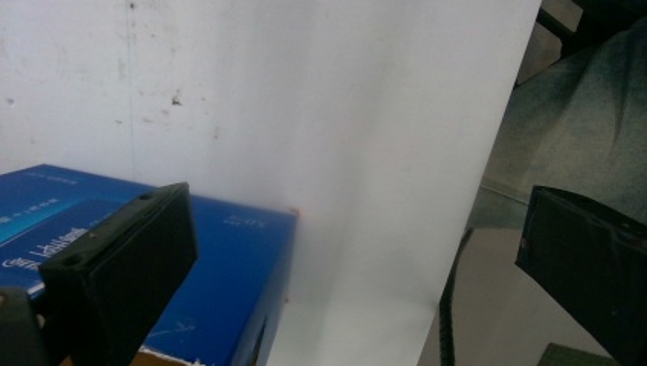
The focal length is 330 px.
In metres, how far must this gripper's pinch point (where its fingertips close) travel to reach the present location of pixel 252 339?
0.12

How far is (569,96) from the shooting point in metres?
0.35

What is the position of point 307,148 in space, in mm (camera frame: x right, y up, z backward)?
(-12, 28, -270)

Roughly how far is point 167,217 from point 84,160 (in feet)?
0.93

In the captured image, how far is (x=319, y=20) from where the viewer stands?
0.24m

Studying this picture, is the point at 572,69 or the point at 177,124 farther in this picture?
the point at 572,69

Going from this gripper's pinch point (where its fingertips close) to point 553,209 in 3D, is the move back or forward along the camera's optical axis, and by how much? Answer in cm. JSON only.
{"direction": "back", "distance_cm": 3.1}

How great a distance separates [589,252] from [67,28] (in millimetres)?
351

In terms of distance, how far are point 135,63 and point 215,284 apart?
7.57 inches

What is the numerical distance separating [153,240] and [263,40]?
211 mm

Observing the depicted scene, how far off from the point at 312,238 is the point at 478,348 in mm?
1011

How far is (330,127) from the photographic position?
26.2 centimetres

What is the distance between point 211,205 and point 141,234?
0.22 m

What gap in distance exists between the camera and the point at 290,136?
26.8cm

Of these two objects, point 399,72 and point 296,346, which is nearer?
point 399,72

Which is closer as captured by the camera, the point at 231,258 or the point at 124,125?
the point at 231,258

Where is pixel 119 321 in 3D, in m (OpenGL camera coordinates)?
(-0.039, -0.027, -0.064)

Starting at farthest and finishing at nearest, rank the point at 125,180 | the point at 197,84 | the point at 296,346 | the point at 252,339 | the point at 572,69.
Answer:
the point at 572,69
the point at 296,346
the point at 125,180
the point at 197,84
the point at 252,339

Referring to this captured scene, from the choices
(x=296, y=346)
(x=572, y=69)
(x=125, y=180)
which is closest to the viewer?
(x=125, y=180)

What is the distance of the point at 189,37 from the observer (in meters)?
0.25

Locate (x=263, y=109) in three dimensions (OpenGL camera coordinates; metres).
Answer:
(-0.047, 0.059, -0.264)

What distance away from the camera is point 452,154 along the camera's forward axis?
0.26 metres

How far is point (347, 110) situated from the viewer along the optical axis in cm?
25.7

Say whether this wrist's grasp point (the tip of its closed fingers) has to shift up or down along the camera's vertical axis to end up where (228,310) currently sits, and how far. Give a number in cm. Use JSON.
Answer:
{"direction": "down", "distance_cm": 6.2}

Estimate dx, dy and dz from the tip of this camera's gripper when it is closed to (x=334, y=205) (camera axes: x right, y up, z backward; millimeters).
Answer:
(0, -13, -170)

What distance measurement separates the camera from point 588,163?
1.076 feet

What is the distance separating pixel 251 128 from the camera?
0.27m
